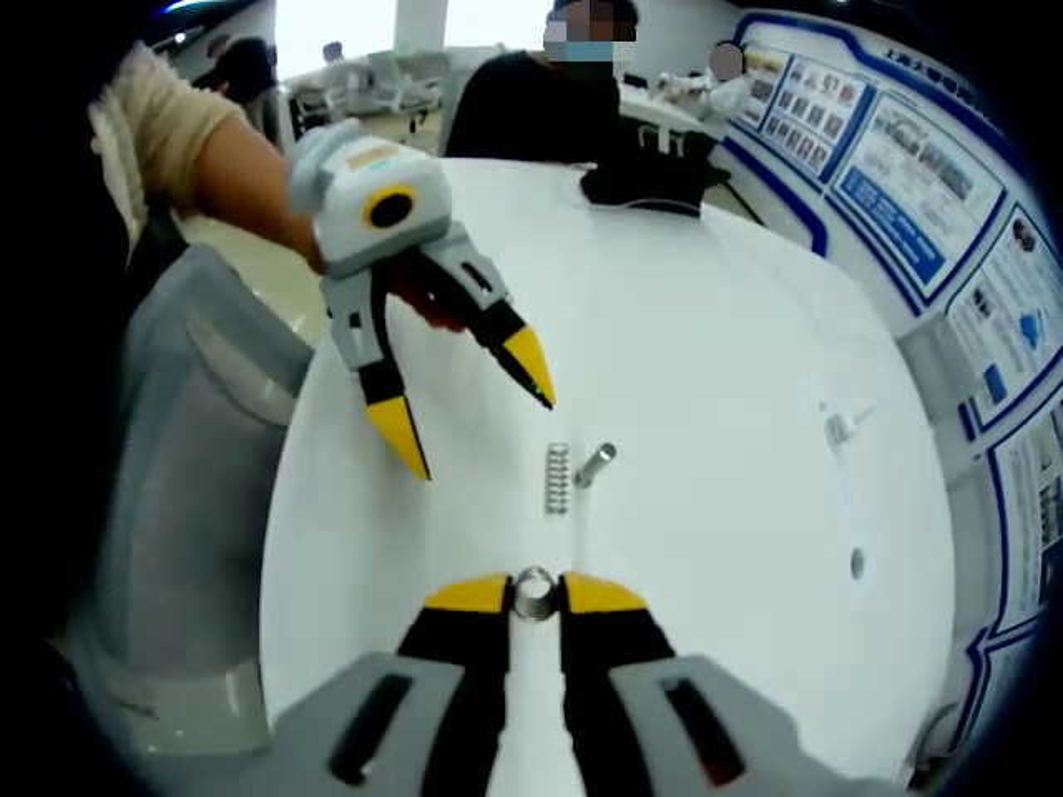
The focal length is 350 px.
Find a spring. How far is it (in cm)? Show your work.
Position in the image: (558, 469)
Endpoints: (558, 444), (558, 513)
Size in the image = 513 − 444 = 69 px
True size ≈ 5.3 cm
Depth = focal length × true size ÷ size in the image = 350 × 5.3 ÷ 69 = 26.9 cm
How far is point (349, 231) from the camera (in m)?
0.136
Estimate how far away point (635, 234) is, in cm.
44.6
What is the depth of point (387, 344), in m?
0.185
